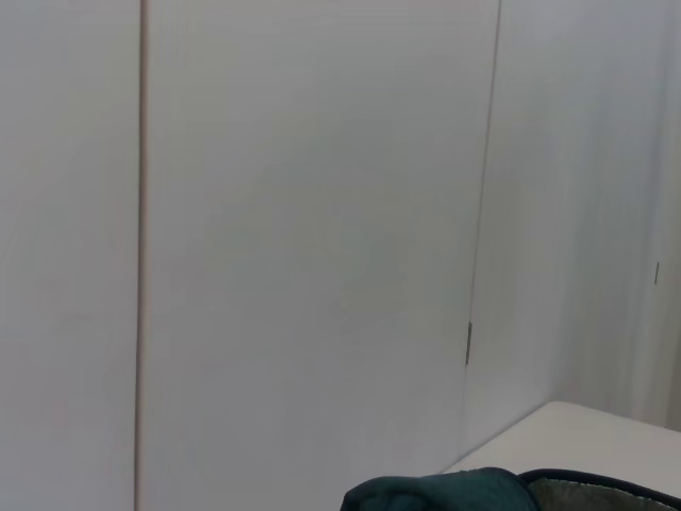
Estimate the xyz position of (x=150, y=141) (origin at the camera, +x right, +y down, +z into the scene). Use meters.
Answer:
(-0.089, -0.057, 0.317)

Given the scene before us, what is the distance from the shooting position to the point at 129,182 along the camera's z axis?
30.9cm

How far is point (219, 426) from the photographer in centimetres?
38.4

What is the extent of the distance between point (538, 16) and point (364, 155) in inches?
12.33

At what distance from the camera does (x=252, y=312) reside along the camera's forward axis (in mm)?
392

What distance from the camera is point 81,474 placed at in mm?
313

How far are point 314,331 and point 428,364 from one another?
174 millimetres

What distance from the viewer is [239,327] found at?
1.263ft

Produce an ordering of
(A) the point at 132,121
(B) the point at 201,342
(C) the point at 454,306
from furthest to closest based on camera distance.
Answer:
(C) the point at 454,306 → (B) the point at 201,342 → (A) the point at 132,121

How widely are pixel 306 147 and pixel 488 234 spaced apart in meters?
0.286

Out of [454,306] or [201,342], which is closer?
[201,342]

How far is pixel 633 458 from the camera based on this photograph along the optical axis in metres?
0.709

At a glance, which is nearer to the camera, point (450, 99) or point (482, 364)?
point (450, 99)

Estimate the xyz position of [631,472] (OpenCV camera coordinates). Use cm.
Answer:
(30.8, 22.1, 67.7)

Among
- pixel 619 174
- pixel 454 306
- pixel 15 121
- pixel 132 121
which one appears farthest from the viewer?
pixel 619 174

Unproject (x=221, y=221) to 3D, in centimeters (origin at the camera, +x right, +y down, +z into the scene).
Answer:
(-6.2, -2.0, 36.1)

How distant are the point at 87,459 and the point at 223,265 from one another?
0.120 metres

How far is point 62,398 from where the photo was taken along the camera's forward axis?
0.298m

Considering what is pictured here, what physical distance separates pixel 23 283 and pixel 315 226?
195mm

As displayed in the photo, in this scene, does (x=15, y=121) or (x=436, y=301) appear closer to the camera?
(x=15, y=121)

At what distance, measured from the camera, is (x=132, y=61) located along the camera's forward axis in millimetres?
301

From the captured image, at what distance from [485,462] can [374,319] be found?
10.32 inches

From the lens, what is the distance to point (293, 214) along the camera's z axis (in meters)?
0.408
